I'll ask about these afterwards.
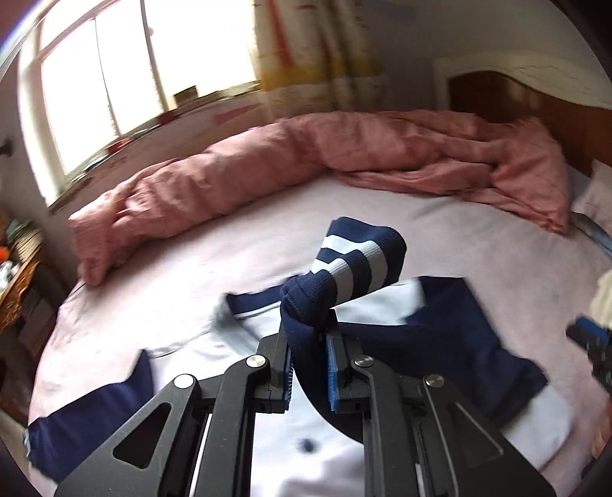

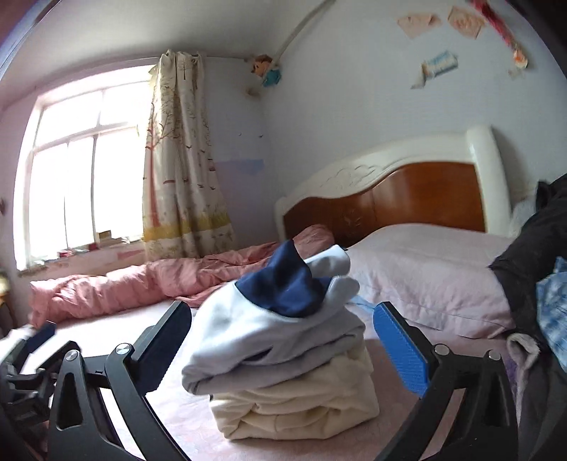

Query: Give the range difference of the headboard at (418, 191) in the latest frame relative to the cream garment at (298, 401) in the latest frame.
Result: About 53.9 centimeters
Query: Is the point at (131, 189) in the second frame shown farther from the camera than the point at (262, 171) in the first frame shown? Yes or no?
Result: Yes
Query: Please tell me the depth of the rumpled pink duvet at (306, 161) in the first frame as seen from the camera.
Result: About 71.6 centimeters
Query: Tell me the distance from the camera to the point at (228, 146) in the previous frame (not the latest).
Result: About 65.5 centimeters
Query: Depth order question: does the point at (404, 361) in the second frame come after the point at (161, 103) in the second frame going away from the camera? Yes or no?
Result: No
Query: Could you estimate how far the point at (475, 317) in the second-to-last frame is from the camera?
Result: About 24.9 centimeters
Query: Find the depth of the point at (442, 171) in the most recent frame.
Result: About 62.0 centimeters
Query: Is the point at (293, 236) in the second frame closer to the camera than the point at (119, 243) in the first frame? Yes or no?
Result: No
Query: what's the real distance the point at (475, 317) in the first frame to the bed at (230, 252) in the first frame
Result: About 48.2 centimeters
